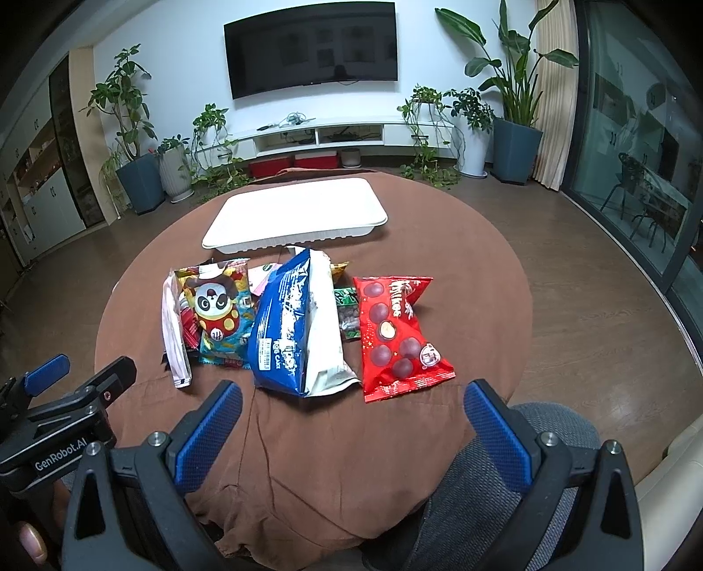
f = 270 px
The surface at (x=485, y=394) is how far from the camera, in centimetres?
8.5

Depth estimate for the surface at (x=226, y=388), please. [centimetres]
9.0

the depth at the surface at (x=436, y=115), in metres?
1.593

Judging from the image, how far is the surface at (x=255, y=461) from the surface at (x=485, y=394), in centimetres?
16.6

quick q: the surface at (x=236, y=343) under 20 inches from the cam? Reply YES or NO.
YES

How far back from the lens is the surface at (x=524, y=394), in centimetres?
68.2

